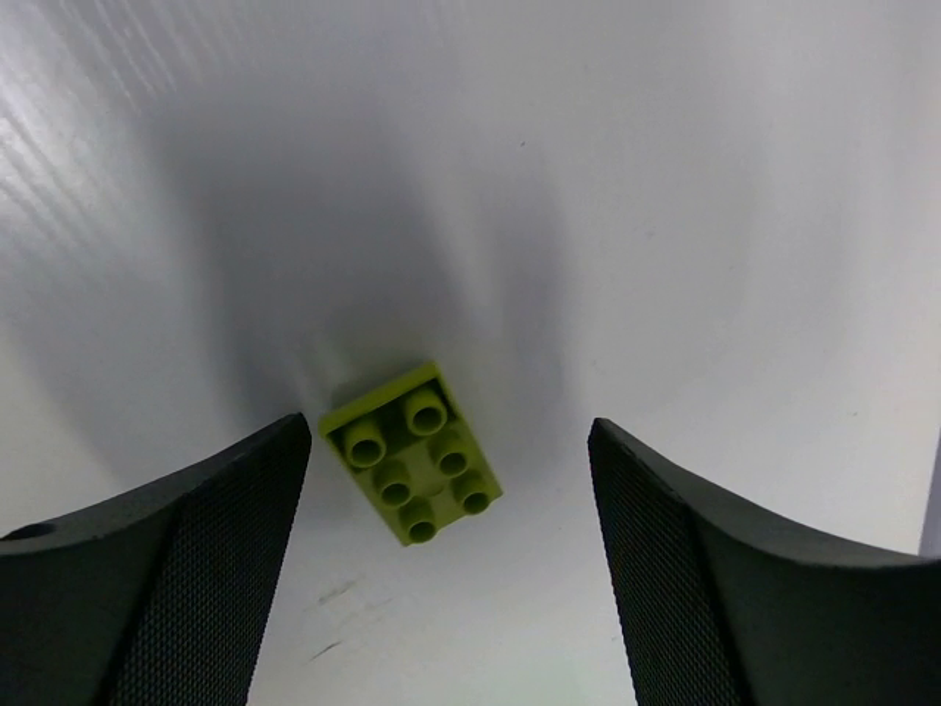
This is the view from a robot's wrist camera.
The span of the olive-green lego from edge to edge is 0.030 m.
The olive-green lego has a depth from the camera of 0.136 m.
